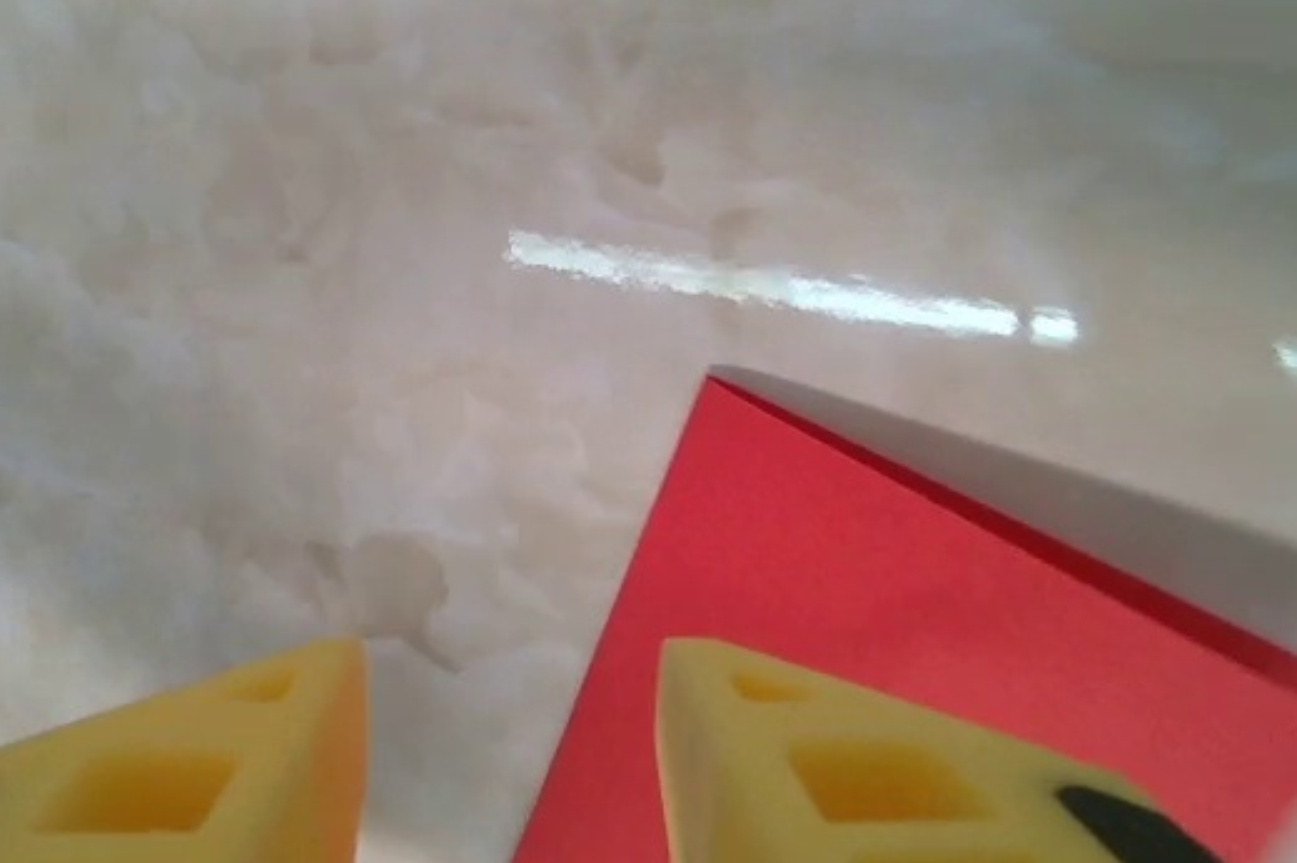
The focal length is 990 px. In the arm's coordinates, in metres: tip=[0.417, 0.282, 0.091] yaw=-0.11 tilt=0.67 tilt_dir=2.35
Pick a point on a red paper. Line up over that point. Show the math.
Red paper: pixel (784, 547)
Going straight down, the gripper lands at: (773, 505)
Offset right in the picture ≈ 0.002 m
Offset up in the picture ≈ -0.007 m
Picture right, in the arm's axes = (cos(yaw), sin(yaw)) = (cos(-0.11), sin(-0.11)) = (0.994, -0.110)
Picture up, in the arm's axes = (-sin(yaw), cos(yaw)) = (0.110, 0.994)
Move = offset right × picture right + offset up × picture up = 0.002 × (0.994, -0.110) + (-0.007) × (0.110, 0.994) = (0.001, -0.007) m
Target = tip + move = (0.417, 0.282) + (0.001, -0.007) = (0.418, 0.275) m
Length of the move = √(0.001² + (-0.007)²) = 0.007 m
Already lined up (within 0.02 m)? 0.007 < 0.02, so yes
